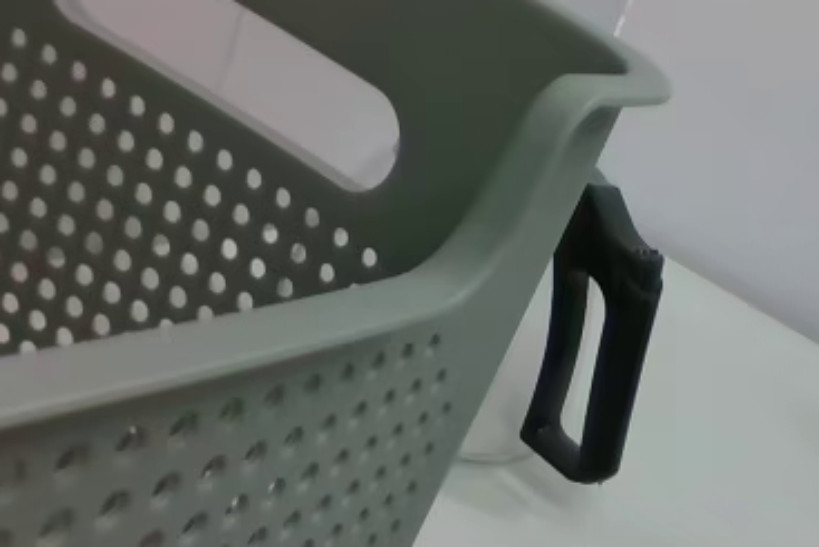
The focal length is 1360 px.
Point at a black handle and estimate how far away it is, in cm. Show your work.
Location: (601, 248)
Endpoints: (561, 471), (624, 204)
Size in the image = sqrt((624 - 561)**2 + (471 - 204)**2) = 274 px
Physical size ~ 10.2 cm
Depth = focal length * physical size / size in the image = 1360 * 10.2 / 274 = 50.6 cm
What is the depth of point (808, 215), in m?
0.880
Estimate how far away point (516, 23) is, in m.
0.309
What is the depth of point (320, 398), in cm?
22.1
